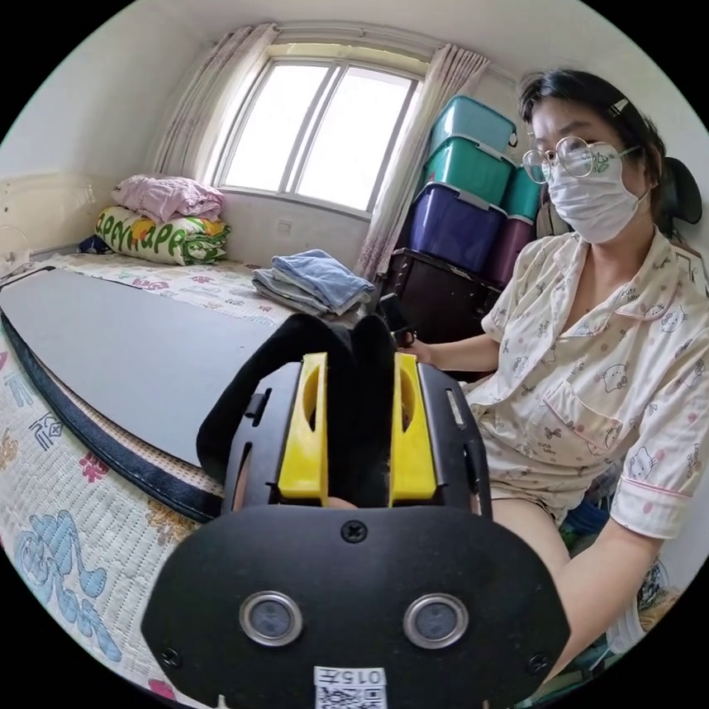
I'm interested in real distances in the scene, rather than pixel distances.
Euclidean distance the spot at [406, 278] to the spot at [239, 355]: 77.1 cm.
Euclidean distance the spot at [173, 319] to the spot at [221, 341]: 16.6 cm.
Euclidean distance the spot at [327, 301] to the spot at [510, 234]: 88.5 cm.
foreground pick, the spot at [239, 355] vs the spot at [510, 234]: The spot at [239, 355].
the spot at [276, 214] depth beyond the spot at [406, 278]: 41.7 cm.
